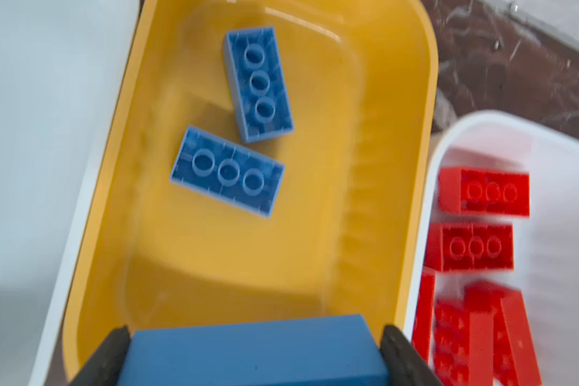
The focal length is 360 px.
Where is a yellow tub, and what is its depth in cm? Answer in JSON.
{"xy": [180, 261], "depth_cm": 22.6}
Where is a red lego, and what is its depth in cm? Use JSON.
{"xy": [472, 190], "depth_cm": 26.3}
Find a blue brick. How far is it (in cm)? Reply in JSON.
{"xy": [252, 59], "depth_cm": 22.9}
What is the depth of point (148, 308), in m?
0.22
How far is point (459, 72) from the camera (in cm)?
29.2
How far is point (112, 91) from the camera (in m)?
0.16
